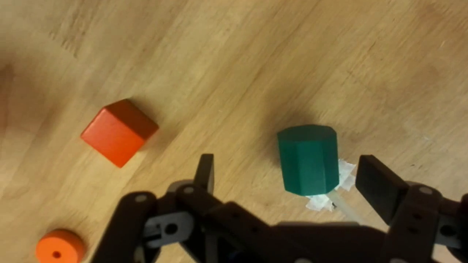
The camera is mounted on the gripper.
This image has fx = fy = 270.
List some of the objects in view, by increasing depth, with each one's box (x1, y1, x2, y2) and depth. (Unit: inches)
- green hexagonal block: [277, 125, 339, 196]; 6.5 in
- red block: [81, 99, 158, 168]; 6.6 in
- orange wooden wheel: [35, 230, 85, 263]; 8.7 in

